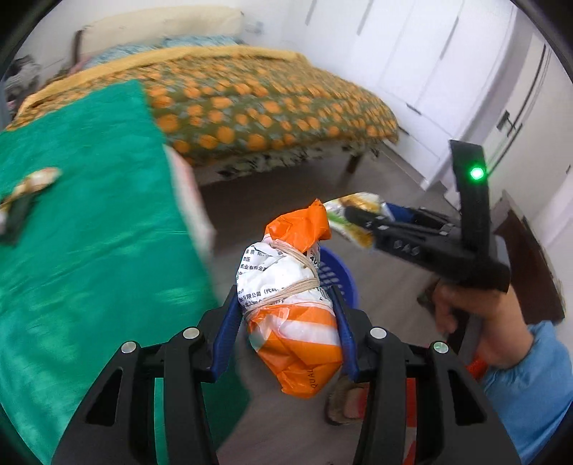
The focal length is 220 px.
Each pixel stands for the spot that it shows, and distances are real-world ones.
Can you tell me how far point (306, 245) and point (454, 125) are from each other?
68.42 inches

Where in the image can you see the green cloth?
[82,250]

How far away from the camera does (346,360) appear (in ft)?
0.25

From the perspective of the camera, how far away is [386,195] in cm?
121.7

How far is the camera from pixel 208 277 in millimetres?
169

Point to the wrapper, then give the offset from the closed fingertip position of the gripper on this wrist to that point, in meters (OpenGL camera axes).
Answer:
(338, 211), offset (0.059, 0.066, -0.109)

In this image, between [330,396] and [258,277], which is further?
[330,396]

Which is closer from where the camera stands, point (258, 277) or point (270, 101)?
point (258, 277)

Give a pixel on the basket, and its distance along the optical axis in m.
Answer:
[338,271], 0.499 m

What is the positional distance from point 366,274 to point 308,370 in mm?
800

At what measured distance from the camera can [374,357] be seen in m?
0.07

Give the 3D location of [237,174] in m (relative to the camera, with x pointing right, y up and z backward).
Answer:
(-0.168, 0.224, -0.725)

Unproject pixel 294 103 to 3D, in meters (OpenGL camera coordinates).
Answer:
(0.025, 0.427, -0.594)

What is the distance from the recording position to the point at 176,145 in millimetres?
429

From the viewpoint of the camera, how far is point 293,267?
108mm

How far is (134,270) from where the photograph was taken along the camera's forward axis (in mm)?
149

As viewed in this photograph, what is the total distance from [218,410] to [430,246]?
0.20m

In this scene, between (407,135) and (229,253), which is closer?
(229,253)

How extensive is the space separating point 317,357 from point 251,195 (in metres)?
0.88

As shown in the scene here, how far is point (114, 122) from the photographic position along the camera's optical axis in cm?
28.7
